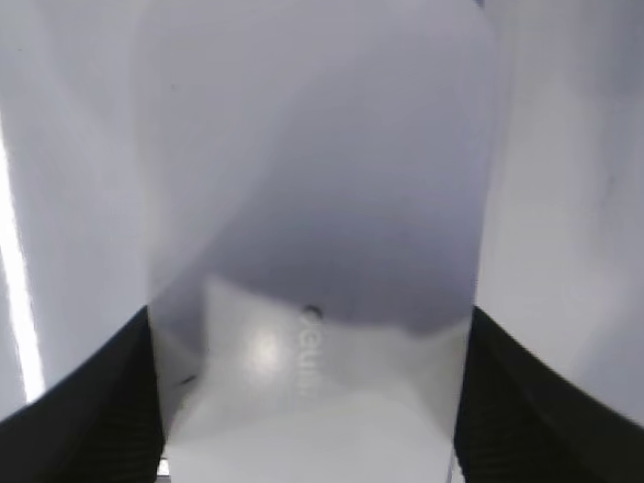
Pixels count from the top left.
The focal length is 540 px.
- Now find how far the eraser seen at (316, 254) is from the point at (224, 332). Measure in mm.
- Looks like 24 mm.
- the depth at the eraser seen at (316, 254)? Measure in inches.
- It's 3.8 in away.
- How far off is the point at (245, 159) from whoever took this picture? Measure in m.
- Approximately 0.092 m.
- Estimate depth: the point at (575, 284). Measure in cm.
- Somewhere near 25.6 cm.
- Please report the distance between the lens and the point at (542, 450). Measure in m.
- 0.073 m from the camera.
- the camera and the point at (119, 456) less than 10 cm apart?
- yes
